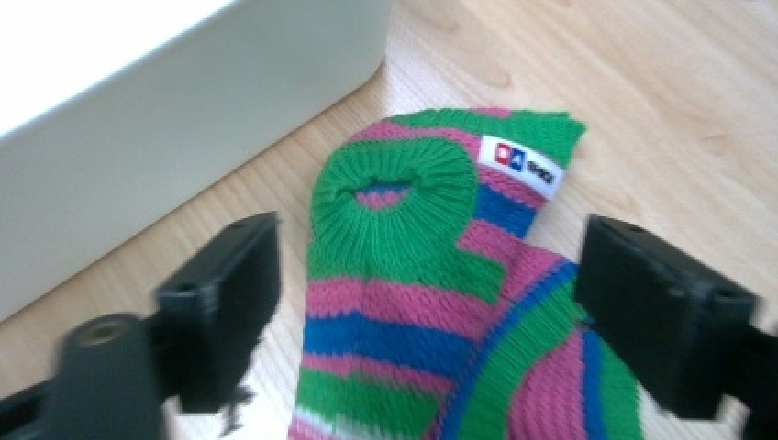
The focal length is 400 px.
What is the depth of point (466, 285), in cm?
14.3
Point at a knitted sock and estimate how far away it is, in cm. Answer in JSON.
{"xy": [428, 195], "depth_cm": 15.2}
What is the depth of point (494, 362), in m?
0.153
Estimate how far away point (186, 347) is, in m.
0.066
